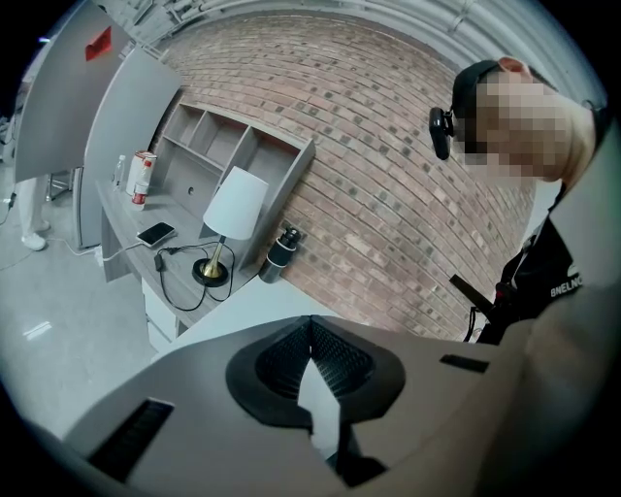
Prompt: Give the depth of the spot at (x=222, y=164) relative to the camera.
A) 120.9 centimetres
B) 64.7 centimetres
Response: B

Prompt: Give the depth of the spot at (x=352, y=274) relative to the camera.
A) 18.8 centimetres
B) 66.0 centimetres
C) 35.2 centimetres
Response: B

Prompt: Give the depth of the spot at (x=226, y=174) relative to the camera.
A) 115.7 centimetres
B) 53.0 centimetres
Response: B

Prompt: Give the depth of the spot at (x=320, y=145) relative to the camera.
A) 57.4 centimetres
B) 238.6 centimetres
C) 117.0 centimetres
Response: A

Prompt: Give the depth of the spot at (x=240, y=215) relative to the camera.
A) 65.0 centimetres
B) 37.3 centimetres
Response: B

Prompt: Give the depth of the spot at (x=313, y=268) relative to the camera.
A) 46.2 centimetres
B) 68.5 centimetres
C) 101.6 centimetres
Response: B

